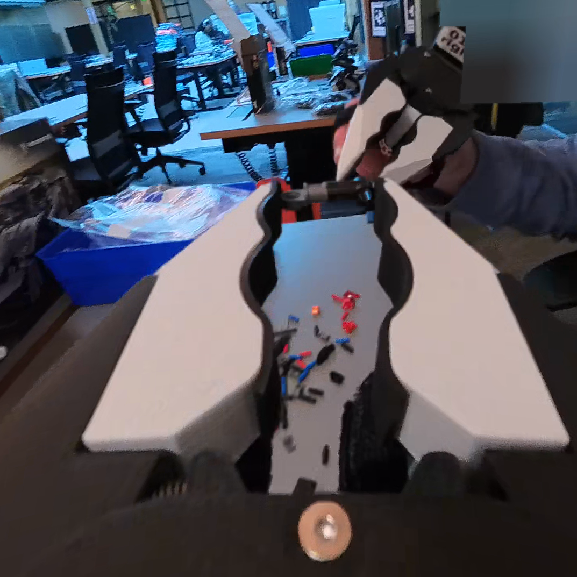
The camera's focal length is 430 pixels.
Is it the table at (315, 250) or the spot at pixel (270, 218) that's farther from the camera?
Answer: the table at (315, 250)
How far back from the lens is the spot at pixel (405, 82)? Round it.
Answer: 31 cm
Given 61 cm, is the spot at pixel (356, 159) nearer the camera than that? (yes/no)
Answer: yes
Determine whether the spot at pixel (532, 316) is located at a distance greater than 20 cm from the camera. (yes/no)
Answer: no
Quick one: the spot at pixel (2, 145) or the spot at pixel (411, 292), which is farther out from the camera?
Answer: the spot at pixel (2, 145)
